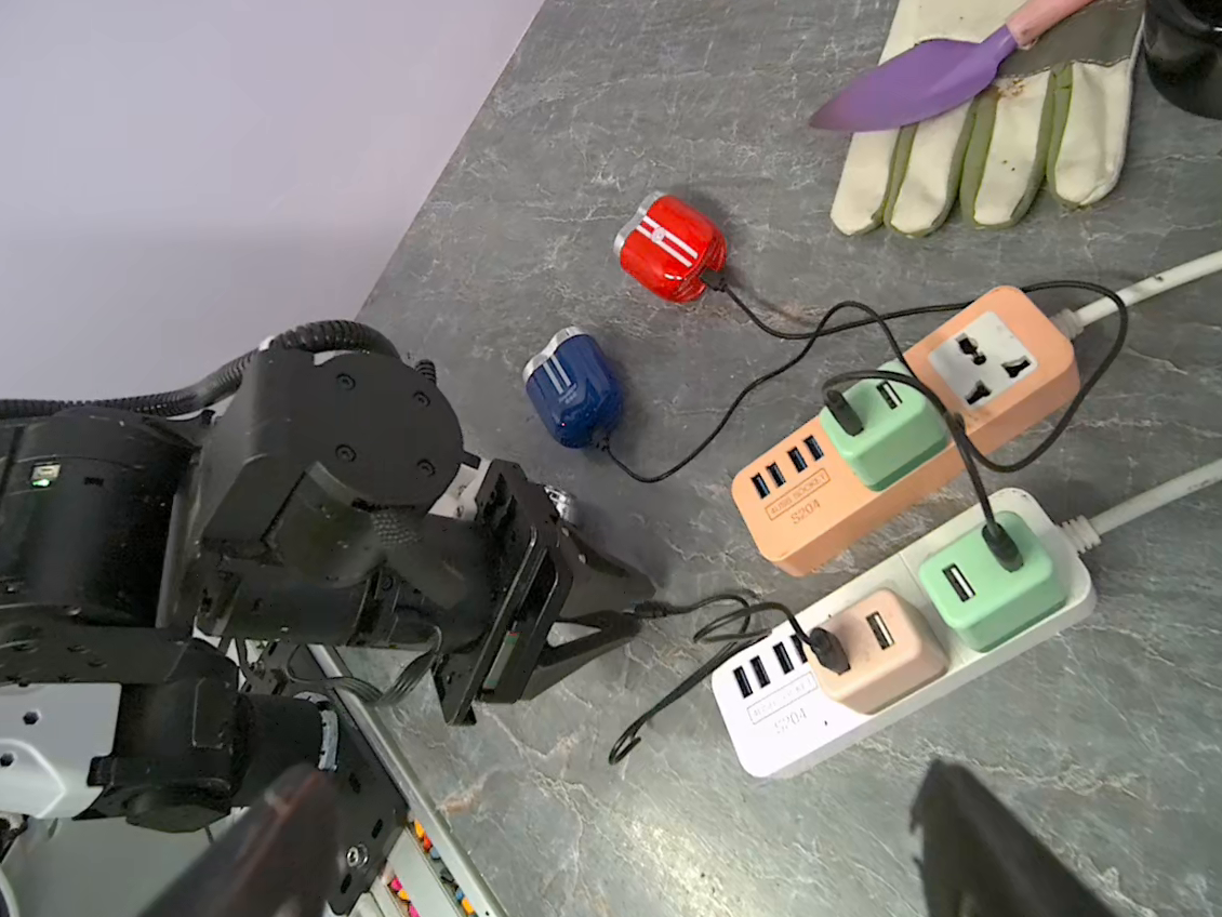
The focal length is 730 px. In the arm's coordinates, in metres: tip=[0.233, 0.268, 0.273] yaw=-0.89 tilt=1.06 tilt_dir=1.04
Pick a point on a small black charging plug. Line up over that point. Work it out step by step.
Small black charging plug: at (658, 609)
Going straight down, the gripper lands at: (973, 819)
Error right in the picture ≈ -0.138 m
Error up in the picture ≈ 0.093 m
Picture right, in the arm's axes = (cos(yaw), sin(yaw)) = (cos(-0.89), sin(-0.89)) = (0.629, -0.777)
Picture up, in the arm's axes = (-sin(yaw), cos(yaw)) = (0.777, 0.629)
Move = error right × picture right + error up × picture up = -0.138 × (0.629, -0.777) + 0.093 × (0.777, 0.629) = (-0.015, 0.166) m
Goal = tip + move = (0.233, 0.268) + (-0.015, 0.166) = (0.218, 0.434) m
Length of the move = √((-0.015)² + 0.166²) = 0.167 m
Lined up before the move (within 0.02 m)? 0.167 ≥ 0.02, so no
